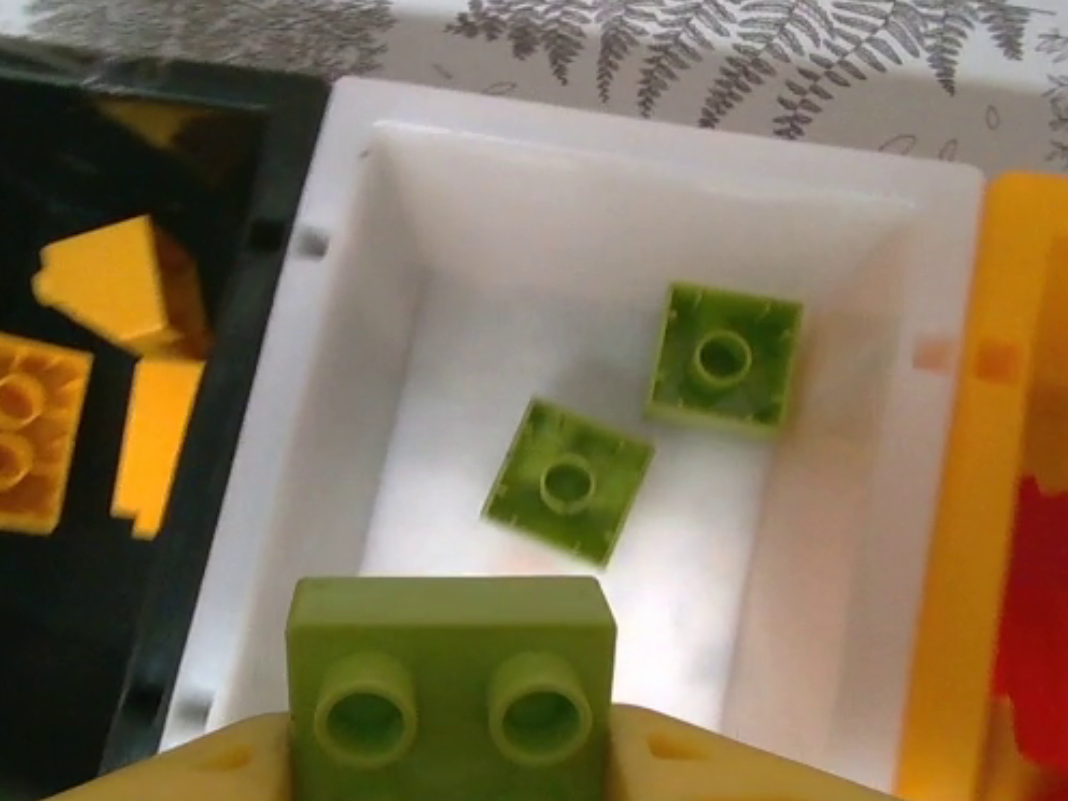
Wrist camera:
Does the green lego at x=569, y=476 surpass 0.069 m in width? No
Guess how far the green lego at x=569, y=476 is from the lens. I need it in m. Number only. 0.200
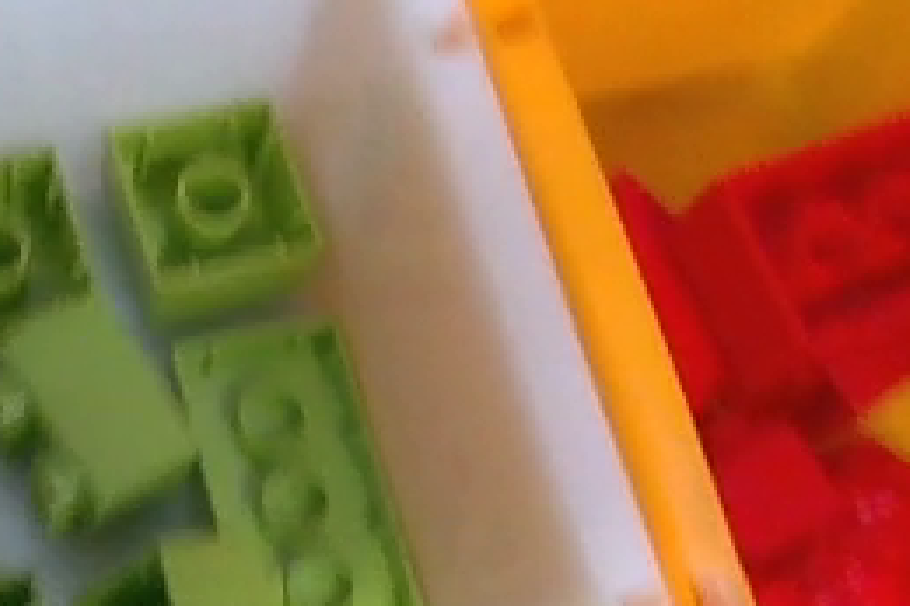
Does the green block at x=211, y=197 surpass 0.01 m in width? Yes
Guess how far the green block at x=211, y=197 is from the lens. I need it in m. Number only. 0.244
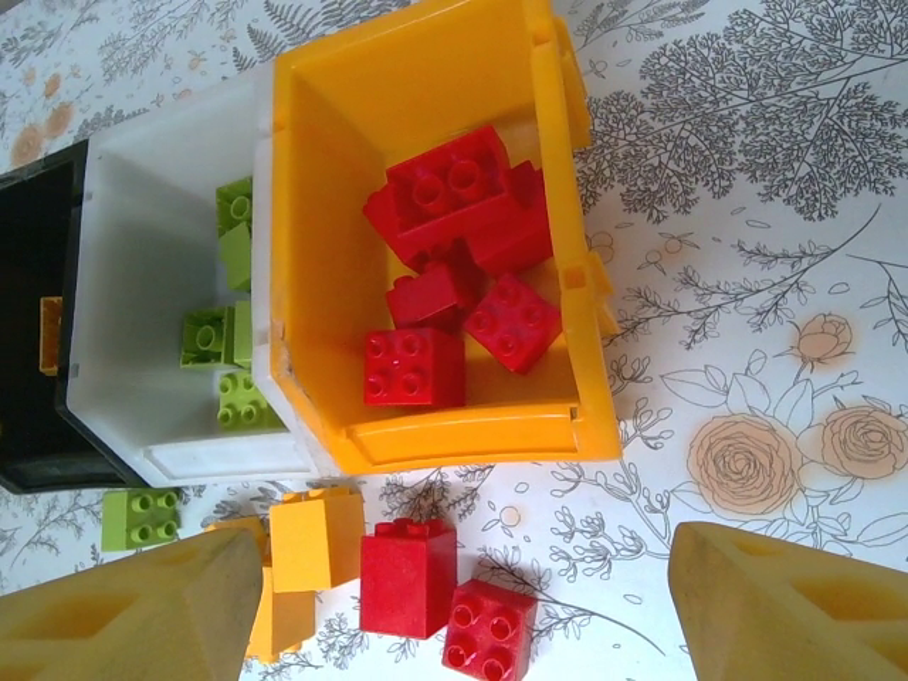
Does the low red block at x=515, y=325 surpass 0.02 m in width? Yes
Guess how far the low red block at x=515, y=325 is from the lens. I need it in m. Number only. 0.233
